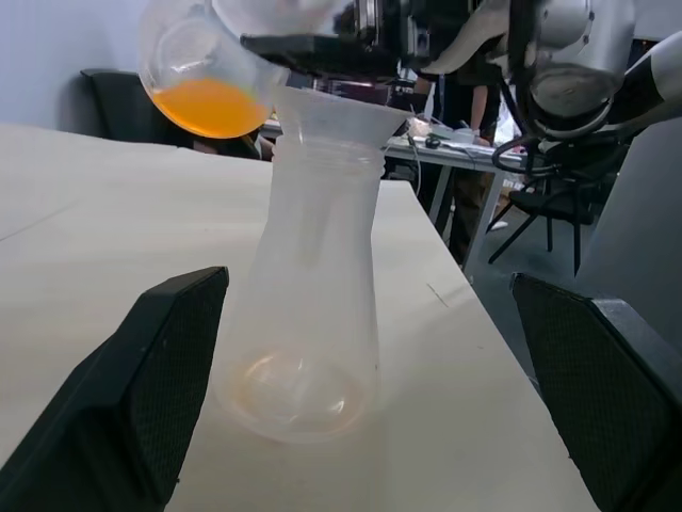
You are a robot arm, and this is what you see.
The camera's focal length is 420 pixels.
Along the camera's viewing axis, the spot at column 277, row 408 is 7.7 inches out.
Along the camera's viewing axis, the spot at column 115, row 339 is 2.5 inches out.
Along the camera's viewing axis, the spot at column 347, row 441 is 7.4 inches out.
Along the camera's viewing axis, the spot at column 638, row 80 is 13.1 inches out.
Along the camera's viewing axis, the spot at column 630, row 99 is 13.3 inches out.
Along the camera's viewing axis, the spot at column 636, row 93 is 13.2 inches out.
